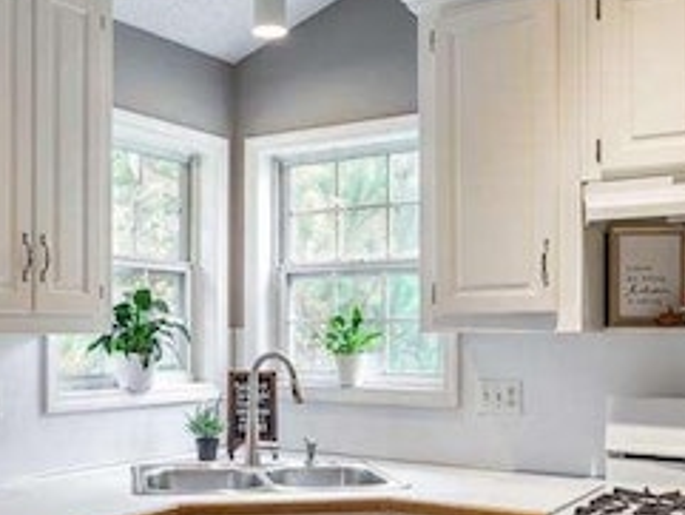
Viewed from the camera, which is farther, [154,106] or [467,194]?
[154,106]

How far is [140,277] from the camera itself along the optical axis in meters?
3.63

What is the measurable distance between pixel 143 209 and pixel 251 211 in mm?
439

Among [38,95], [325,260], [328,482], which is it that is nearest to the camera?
[38,95]

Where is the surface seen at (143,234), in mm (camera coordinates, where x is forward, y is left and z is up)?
(3650, 753, 81)

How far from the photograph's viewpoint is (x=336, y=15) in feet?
12.2

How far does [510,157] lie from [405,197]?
0.77m

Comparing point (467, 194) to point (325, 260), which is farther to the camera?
point (325, 260)

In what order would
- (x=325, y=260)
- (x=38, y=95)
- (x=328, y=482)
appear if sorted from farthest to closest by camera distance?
(x=325, y=260) → (x=328, y=482) → (x=38, y=95)

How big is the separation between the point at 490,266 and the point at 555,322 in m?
0.26

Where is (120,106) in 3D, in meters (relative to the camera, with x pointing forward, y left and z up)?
(3.42, 0.78, 0.52)

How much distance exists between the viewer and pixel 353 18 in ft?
12.0

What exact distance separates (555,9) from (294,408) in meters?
1.72

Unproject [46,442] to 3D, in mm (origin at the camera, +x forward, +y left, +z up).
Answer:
(3063, 957, -597)

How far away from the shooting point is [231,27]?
145 inches

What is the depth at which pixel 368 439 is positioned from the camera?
3.55 metres

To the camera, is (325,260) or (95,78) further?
(325,260)

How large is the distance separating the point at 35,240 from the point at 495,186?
4.40 feet

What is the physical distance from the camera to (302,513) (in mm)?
2659

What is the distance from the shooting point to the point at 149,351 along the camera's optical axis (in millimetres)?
3388

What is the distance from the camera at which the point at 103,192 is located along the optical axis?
9.51ft

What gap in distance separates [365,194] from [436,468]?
1.08 meters

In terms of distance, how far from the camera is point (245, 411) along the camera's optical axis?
10.9 ft
